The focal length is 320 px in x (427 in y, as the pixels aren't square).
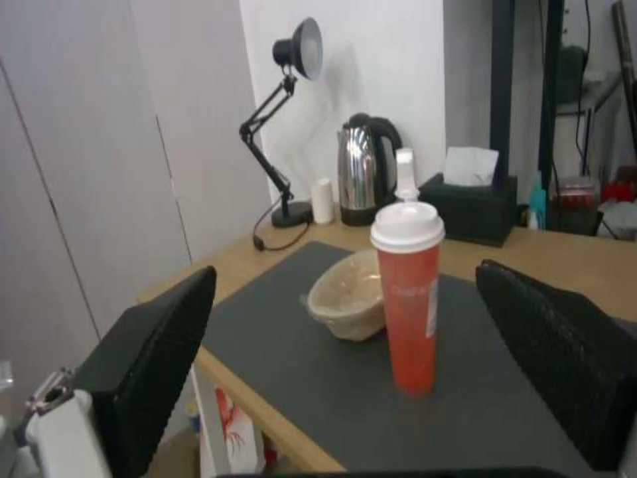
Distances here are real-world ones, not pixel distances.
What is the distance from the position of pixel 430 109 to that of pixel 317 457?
737mm

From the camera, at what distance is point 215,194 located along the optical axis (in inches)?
57.07

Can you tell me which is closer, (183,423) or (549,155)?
(549,155)

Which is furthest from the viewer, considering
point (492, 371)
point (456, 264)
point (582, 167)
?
point (582, 167)

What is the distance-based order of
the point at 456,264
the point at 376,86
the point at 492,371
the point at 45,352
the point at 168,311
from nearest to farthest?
the point at 168,311, the point at 492,371, the point at 456,264, the point at 376,86, the point at 45,352

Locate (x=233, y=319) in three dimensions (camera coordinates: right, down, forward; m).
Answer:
(-0.182, 0.129, 0.681)

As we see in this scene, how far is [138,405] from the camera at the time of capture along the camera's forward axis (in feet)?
0.250

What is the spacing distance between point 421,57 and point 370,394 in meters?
0.690

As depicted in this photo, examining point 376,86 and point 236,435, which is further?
point 236,435

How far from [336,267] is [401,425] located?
10.35 inches

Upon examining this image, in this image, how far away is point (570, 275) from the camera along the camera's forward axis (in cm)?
60.5

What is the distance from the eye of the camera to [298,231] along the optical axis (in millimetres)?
1034

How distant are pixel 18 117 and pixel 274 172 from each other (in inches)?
33.63

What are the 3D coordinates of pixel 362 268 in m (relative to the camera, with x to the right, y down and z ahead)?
(0.085, 0.045, 0.633)

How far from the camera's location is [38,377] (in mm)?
1203

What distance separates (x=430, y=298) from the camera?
39.6 centimetres

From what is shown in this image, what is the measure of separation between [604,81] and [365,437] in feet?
8.530

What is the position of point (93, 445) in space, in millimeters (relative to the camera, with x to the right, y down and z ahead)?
(-43, 29, 60)

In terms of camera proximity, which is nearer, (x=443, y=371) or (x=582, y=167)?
(x=443, y=371)

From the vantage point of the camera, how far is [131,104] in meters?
1.224

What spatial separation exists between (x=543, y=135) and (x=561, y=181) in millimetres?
152

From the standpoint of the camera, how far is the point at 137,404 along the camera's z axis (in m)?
0.076

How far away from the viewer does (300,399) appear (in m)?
0.478
